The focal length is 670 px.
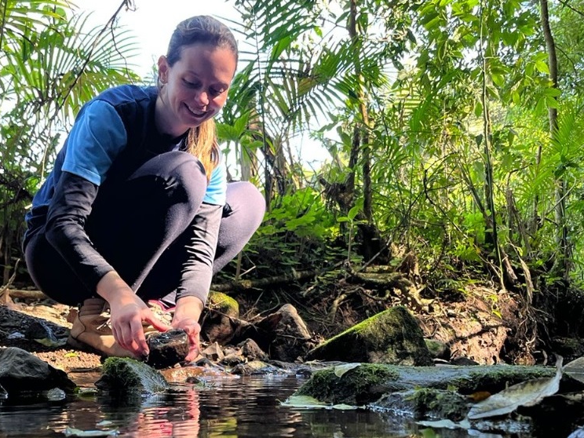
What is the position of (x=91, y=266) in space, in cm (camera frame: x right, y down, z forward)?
(-59, 14, 195)

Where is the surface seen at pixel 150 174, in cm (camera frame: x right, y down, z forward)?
(-52, -16, 244)

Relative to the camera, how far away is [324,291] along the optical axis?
13.7ft

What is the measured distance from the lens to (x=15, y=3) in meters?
3.61

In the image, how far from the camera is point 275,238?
13.6 ft

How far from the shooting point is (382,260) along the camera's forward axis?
4.41 meters

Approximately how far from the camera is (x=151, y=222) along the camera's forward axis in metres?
2.49

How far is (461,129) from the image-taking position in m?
4.24

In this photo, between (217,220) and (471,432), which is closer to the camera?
(471,432)

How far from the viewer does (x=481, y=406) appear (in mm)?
1185

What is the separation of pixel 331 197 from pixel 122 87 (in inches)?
88.2

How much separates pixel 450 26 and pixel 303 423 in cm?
350

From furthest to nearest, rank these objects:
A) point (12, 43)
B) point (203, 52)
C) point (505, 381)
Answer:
point (12, 43) > point (203, 52) > point (505, 381)

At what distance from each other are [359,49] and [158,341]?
245 cm

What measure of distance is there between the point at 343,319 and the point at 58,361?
191 cm

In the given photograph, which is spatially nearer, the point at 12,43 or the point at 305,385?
the point at 305,385

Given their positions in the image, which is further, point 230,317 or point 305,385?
point 230,317

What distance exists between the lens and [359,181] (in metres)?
4.88

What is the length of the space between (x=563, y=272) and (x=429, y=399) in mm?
3515

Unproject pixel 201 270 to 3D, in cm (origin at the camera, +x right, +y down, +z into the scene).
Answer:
(-34, 19, 250)

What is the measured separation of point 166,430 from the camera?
3.39 ft

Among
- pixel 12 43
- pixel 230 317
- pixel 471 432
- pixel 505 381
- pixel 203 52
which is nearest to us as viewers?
pixel 471 432

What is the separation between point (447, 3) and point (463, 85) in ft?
4.34
